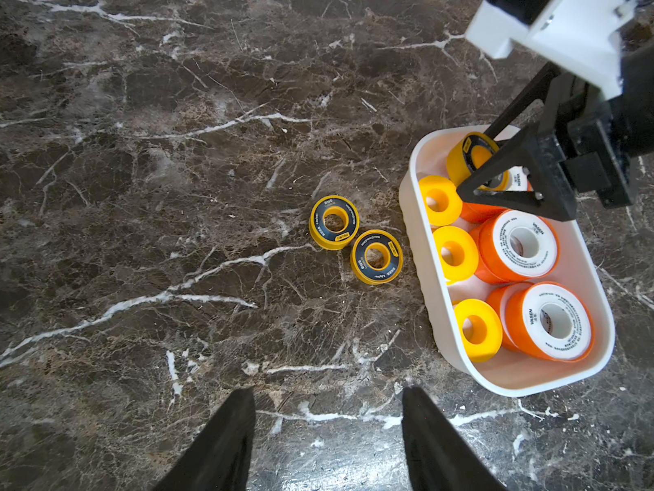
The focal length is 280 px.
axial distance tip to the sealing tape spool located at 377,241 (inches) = 8
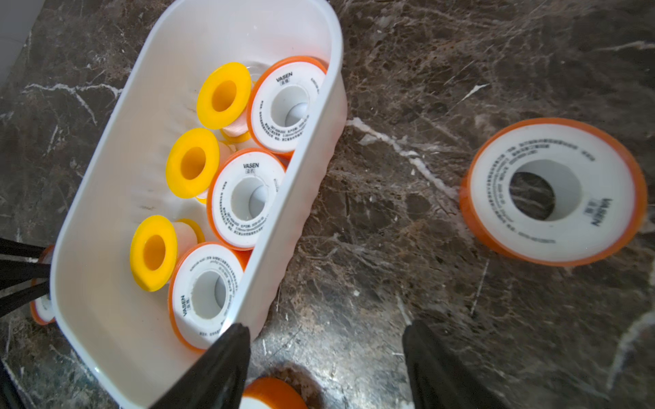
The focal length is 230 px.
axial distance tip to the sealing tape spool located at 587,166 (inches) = 2
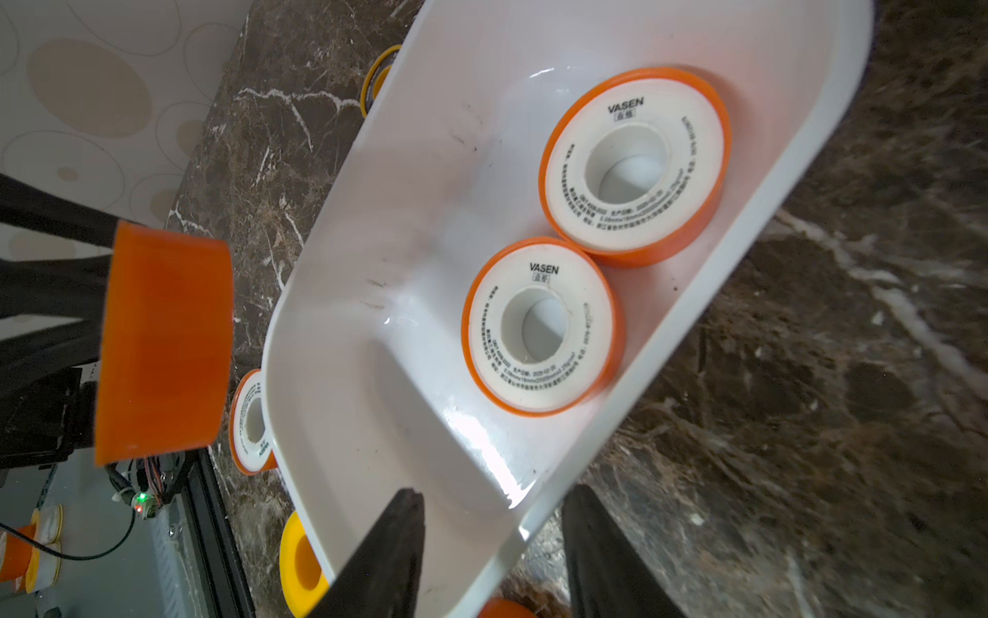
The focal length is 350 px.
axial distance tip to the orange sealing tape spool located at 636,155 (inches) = 4
